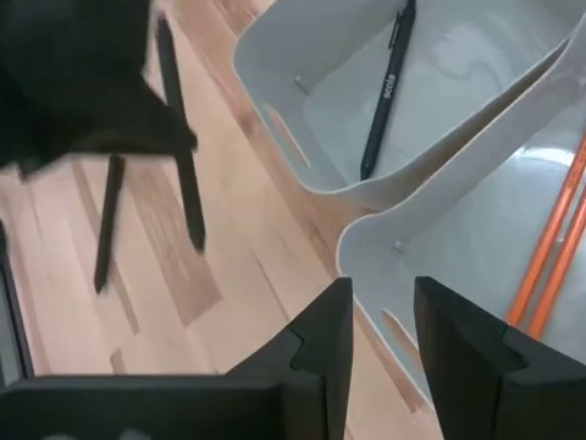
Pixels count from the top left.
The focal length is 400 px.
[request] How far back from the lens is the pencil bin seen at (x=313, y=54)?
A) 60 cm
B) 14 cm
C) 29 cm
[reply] C) 29 cm
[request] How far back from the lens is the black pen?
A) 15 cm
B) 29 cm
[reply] B) 29 cm
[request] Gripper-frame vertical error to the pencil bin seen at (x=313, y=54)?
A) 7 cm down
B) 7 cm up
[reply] B) 7 cm up
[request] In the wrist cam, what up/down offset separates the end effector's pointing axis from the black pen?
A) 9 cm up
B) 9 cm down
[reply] A) 9 cm up
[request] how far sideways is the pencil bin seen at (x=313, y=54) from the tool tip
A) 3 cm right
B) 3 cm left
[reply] B) 3 cm left
